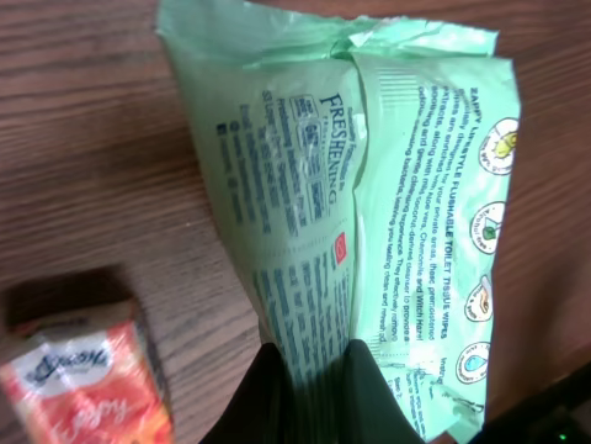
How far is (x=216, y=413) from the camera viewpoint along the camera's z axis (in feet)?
0.746

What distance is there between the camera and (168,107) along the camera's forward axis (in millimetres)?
174

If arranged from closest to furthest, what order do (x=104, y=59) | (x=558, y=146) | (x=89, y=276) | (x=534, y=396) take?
(x=104, y=59) < (x=89, y=276) < (x=558, y=146) < (x=534, y=396)

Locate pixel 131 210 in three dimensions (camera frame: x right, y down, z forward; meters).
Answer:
(-0.073, -0.005, 0.180)

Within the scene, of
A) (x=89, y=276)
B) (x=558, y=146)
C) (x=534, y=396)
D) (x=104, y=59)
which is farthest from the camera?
(x=534, y=396)

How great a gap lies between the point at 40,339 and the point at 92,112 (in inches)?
3.65

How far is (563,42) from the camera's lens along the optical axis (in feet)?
0.814

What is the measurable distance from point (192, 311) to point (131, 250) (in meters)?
0.044

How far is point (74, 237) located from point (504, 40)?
9.90 inches

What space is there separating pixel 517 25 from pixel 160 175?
0.219 meters

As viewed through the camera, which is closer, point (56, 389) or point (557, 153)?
point (56, 389)

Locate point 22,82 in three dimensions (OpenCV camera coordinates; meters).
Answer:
(-0.103, -0.053, 0.152)

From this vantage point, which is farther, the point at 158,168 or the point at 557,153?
the point at 557,153

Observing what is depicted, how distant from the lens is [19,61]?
0.150 meters

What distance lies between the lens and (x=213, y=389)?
0.222m

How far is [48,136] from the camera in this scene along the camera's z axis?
16.0 centimetres

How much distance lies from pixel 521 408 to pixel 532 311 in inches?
3.62

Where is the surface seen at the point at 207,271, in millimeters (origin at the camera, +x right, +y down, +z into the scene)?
(-44, 25, 201)

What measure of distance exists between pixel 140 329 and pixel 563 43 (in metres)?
0.297

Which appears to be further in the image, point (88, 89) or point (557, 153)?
point (557, 153)

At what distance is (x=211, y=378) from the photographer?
0.219m

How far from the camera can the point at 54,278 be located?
175 mm

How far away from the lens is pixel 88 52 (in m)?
0.157
